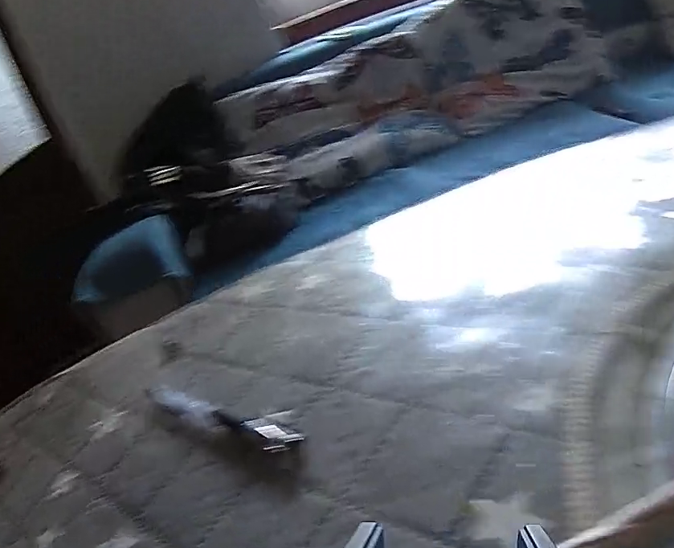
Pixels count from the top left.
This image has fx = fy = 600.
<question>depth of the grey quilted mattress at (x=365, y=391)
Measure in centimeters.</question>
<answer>~28.3 centimeters</answer>
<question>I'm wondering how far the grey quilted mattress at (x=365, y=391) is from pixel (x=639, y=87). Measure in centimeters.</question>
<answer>~160.0 centimeters</answer>
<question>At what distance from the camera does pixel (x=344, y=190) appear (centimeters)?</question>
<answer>~155.9 centimeters</answer>
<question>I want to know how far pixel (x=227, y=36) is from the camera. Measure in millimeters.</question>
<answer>~1842 millimeters</answer>
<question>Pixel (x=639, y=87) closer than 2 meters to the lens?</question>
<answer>Yes</answer>
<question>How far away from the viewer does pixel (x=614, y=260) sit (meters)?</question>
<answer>~0.293 meters</answer>
